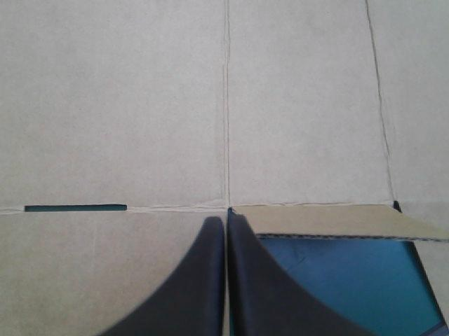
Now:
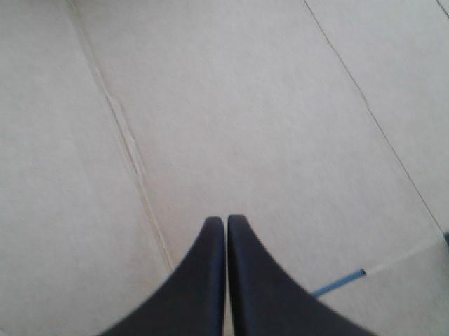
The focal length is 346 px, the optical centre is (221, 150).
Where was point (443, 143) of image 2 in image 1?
[429, 88]
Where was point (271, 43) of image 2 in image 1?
out of view
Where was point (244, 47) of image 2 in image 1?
out of view
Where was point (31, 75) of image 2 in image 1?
out of view
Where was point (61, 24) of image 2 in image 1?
out of view
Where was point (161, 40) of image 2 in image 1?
out of view
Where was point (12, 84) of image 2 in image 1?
out of view
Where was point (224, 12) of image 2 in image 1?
out of view
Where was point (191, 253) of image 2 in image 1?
on the gripper
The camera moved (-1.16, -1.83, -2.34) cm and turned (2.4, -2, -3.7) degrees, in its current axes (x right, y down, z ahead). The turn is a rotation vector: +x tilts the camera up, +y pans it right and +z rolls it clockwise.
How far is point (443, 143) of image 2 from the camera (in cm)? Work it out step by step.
In image 1: (429, 88)
Lens distortion: small
Corrected for the turn = (429, 88) rotated by (-2.4, 2, 3.7) degrees = (448, 116)
Disparity in y = 116 - 143 = -27 px
Pixels from centre = 116 - 150 = -34 px
Depth = (focal length * move down - pixels from centre * move ahead) / disparity = (346 * (-1.83) - (-34) * (-2.34)) / (-27) = (-633.18 - 79.56) / (-27) = -712.74 / (-27) = 26.4 cm
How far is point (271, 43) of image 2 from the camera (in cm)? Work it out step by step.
In image 1: out of view, so can't triangulate
Estimated depth ≈ 29.2 cm
